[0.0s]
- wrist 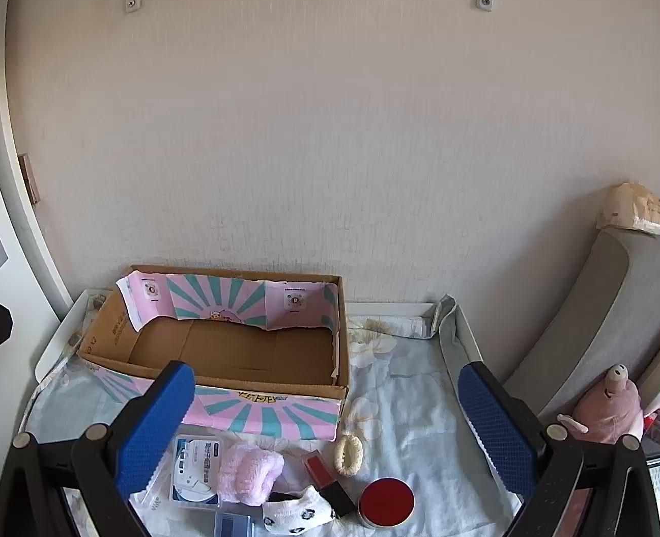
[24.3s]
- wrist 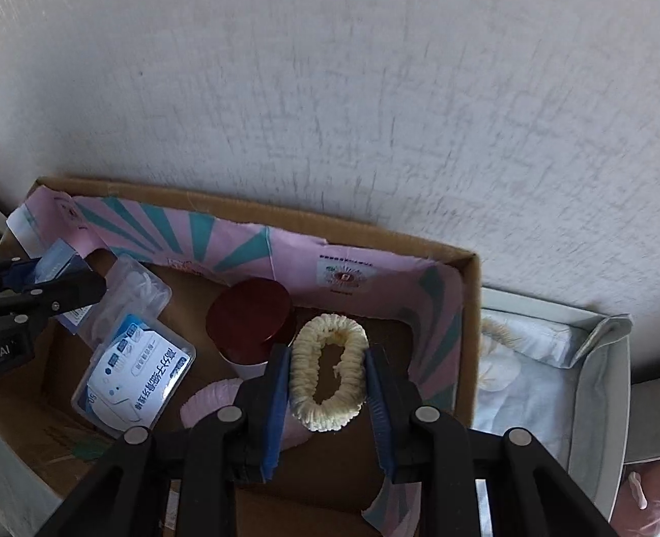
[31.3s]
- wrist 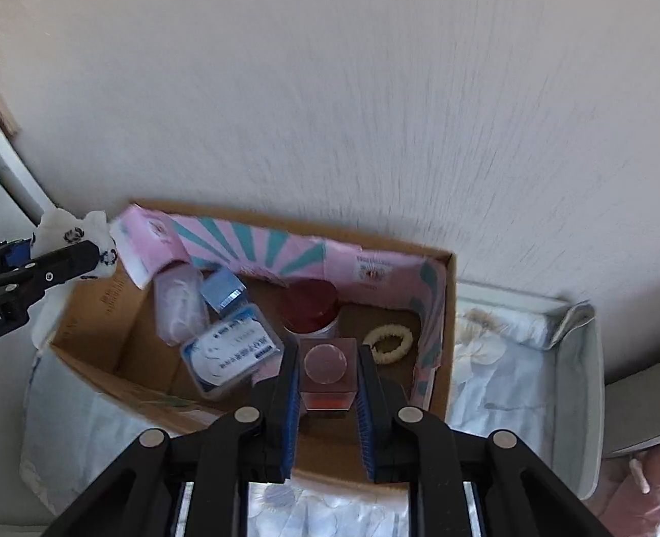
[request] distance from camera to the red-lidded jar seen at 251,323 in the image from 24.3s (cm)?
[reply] 17
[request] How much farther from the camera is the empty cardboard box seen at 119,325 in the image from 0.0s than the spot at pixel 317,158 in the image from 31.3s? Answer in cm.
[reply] 15
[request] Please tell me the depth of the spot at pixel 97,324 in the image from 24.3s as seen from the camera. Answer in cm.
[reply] 20
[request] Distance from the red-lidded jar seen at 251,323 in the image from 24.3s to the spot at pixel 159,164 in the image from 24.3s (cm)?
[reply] 10
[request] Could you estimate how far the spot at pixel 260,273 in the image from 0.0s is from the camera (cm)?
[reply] 38
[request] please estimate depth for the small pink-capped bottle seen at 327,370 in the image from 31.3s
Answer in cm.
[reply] 11
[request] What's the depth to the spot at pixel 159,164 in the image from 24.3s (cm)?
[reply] 14
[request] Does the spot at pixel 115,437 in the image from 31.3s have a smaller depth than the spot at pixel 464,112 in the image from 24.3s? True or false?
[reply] false
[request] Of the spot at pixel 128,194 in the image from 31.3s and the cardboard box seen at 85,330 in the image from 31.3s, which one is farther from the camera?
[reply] spot at pixel 128,194 in the image from 31.3s
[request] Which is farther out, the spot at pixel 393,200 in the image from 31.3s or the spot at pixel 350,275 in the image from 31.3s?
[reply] spot at pixel 350,275 in the image from 31.3s
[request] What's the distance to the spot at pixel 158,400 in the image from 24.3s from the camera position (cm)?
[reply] 16
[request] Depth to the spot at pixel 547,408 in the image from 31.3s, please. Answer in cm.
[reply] 24
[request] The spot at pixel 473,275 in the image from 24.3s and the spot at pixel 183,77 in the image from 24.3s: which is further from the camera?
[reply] spot at pixel 473,275 in the image from 24.3s
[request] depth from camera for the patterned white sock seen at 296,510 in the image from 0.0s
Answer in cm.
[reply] 24
